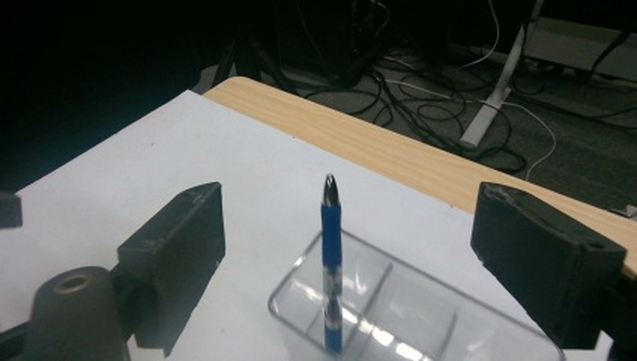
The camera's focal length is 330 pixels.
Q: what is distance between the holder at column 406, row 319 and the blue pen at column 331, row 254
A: about 11.2 cm
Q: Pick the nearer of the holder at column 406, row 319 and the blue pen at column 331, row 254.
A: the blue pen
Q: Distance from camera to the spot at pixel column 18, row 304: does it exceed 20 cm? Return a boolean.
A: true
